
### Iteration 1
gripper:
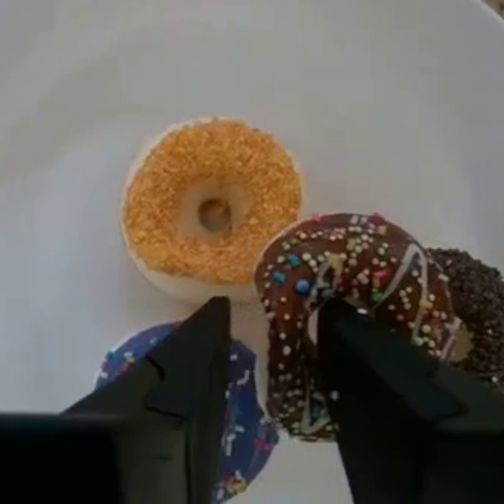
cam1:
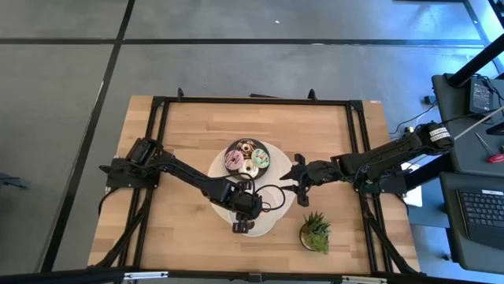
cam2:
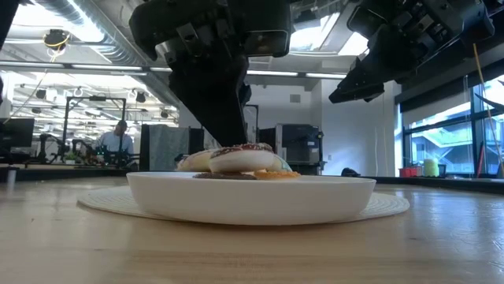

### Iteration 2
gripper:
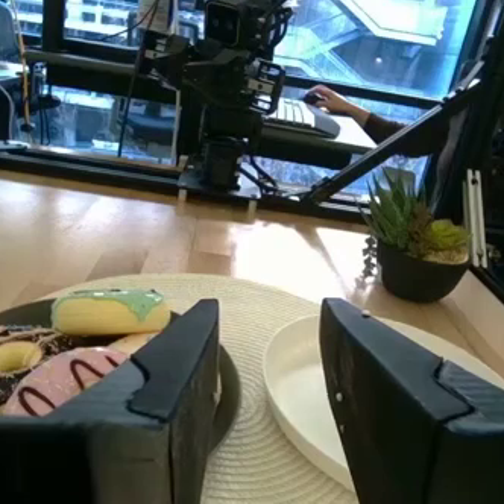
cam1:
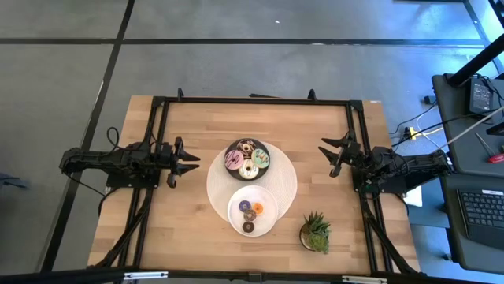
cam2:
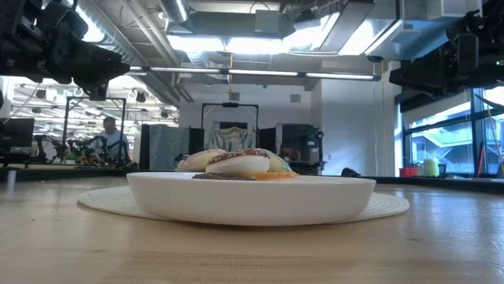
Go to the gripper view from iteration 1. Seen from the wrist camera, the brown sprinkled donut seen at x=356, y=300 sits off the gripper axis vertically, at 0.8 centimetres up.
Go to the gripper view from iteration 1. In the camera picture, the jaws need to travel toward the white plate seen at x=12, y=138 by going up.
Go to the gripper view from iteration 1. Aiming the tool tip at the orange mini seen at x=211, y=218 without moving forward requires 1.5 centimetres left and 1.7 centimetres up.
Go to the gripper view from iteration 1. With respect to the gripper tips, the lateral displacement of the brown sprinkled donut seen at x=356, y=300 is 1.6 centimetres right.
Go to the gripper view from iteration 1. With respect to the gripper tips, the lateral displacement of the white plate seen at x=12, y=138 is 7.1 centimetres left.
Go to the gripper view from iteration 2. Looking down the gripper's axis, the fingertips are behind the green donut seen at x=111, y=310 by 19.4 centimetres.
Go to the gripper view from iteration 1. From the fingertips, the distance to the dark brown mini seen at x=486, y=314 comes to 5.3 centimetres.
